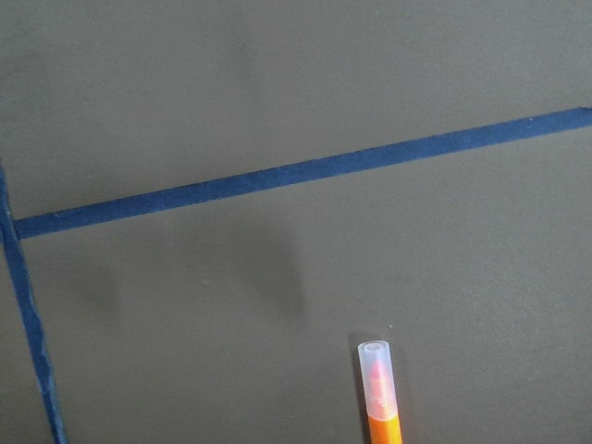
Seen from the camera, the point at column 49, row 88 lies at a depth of 8 inches.
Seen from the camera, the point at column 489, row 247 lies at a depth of 9 inches.
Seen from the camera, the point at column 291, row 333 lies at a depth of 9 inches.
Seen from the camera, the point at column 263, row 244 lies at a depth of 9 inches.
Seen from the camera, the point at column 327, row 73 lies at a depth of 8 inches.
